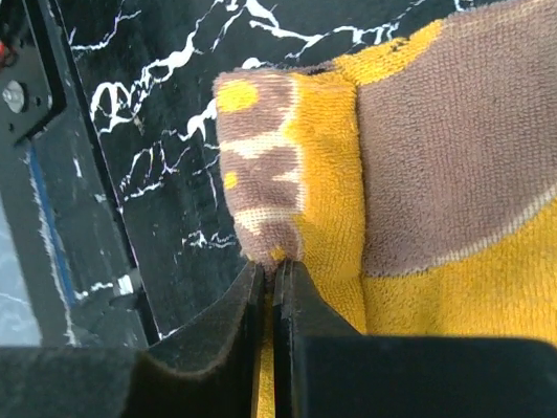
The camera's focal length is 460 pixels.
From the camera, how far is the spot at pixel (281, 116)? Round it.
14 centimetres
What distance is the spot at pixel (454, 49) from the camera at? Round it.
13 centimetres
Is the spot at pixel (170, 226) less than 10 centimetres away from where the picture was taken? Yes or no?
No
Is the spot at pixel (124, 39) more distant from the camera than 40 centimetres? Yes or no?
No
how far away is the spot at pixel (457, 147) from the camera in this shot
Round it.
14 centimetres
